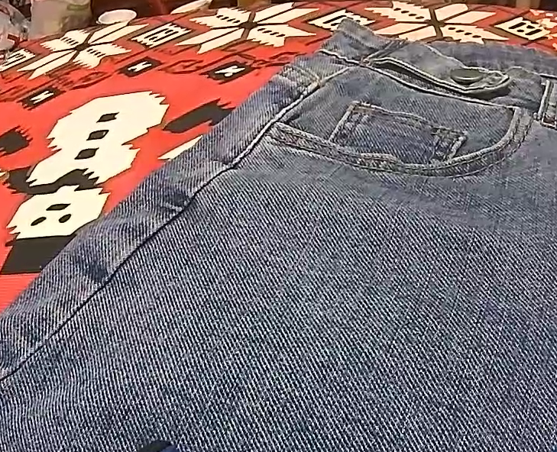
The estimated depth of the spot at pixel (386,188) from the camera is 21.8 centimetres.
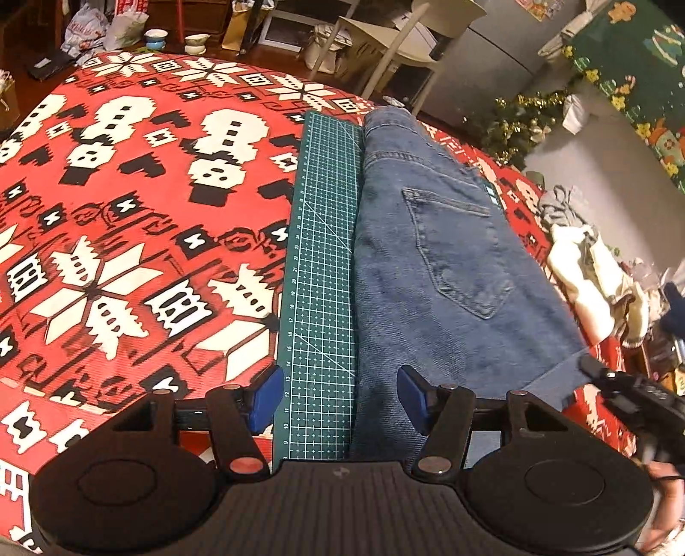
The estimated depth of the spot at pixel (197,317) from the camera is 18.2 centimetres.
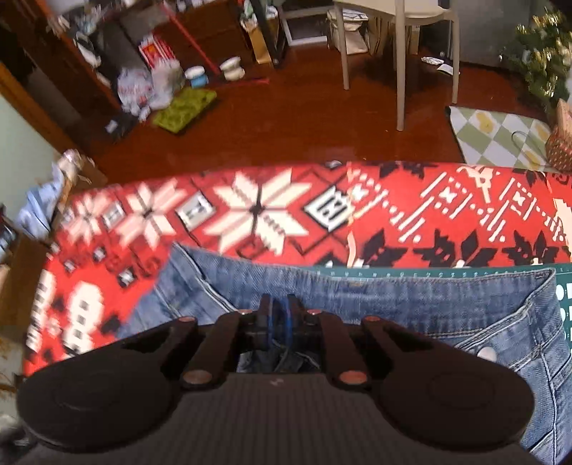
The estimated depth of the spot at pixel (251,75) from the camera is 129.6 centimetres.
